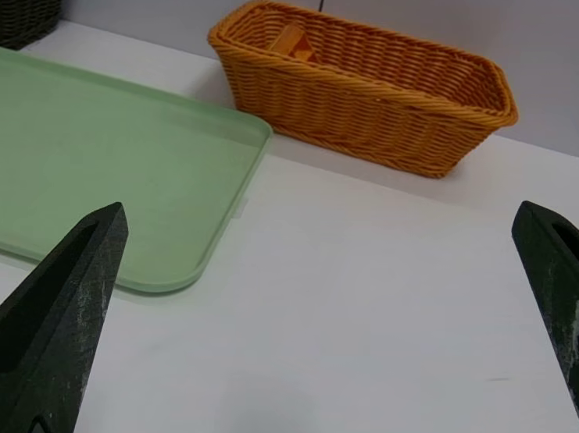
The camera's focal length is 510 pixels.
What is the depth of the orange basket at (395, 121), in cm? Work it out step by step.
Actual size: about 25.9 cm
Edges: (213, 49), (497, 129)
Apparent size = sqrt((497 - 213)^2 + (129 - 49)^2) = 295 px
Depth = focal length * actual size / apparent size = 510 * 25.9 / 295 = 44.8 cm
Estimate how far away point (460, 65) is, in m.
0.570
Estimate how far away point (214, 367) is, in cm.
28.4
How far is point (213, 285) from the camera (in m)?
0.333
